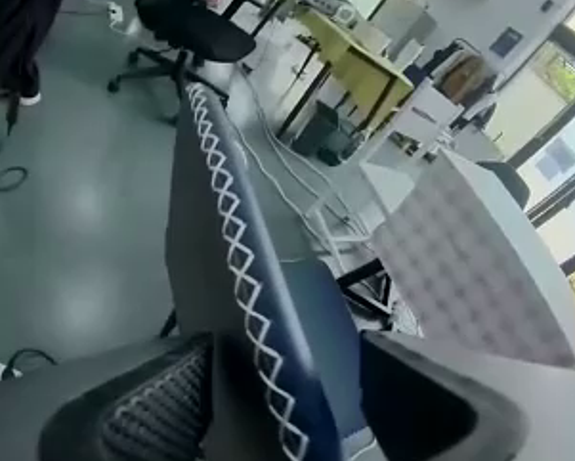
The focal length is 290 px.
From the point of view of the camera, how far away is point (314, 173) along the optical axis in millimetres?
1761

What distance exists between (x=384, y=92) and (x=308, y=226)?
1095 mm

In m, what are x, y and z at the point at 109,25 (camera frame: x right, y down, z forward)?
(-1.238, -1.375, 1.508)

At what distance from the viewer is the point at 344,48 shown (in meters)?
1.293

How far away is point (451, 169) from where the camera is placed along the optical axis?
0.735 m

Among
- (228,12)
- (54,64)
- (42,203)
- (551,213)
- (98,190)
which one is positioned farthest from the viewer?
(551,213)

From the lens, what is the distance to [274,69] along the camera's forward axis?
8.181 ft

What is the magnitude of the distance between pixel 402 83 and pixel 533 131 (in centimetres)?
295.4

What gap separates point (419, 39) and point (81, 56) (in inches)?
189.39

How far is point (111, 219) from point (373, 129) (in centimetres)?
171.3

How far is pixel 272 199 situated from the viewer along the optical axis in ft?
4.646

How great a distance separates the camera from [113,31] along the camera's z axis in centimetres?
150.0

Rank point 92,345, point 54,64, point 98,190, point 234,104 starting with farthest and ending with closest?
point 234,104 → point 54,64 → point 98,190 → point 92,345

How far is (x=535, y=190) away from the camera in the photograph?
3.100 meters

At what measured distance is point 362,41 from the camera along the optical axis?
1.392 m

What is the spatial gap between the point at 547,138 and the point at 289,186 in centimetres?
378.7

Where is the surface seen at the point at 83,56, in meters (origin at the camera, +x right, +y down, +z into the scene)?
(-1.151, -0.940, 1.236)

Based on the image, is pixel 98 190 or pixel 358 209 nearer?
pixel 98 190

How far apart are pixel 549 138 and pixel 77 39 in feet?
16.375

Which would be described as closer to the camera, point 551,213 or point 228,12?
point 228,12

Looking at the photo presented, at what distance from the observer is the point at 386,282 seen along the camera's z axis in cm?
147.3

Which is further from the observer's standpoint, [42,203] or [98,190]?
[98,190]

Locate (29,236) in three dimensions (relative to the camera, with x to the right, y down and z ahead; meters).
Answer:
(-0.798, 0.038, 0.728)
